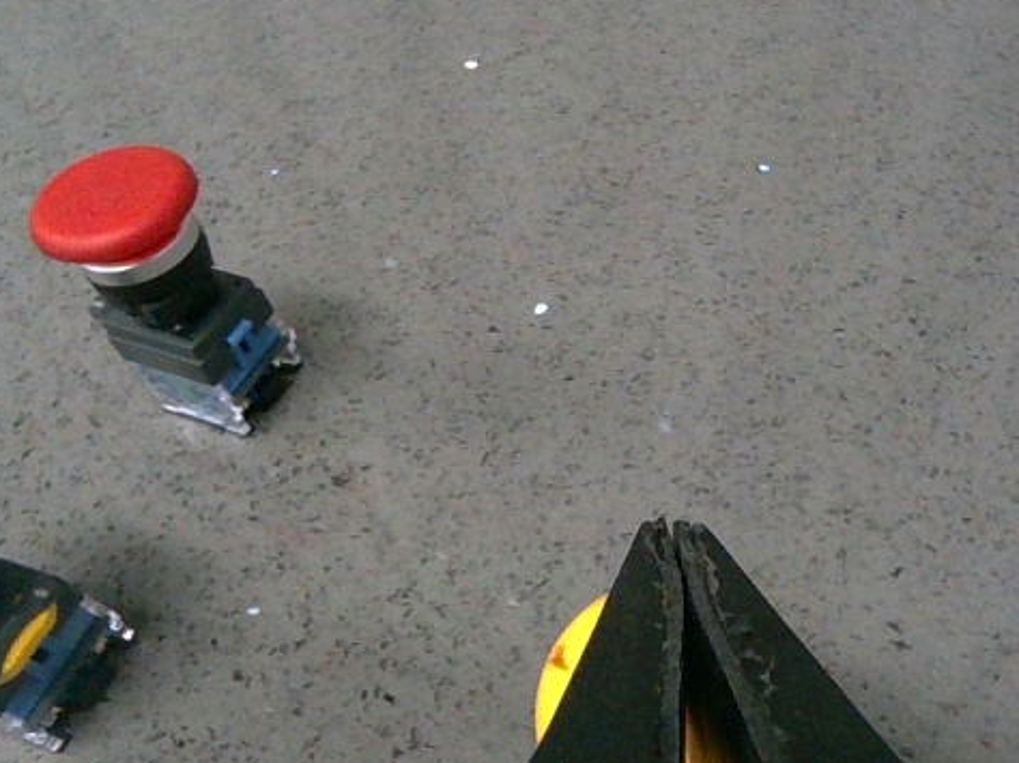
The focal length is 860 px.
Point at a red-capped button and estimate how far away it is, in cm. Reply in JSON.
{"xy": [115, 205], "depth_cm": 19.4}
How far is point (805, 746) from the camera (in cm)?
6.5
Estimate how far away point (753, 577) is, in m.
0.208
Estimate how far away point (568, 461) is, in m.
0.233
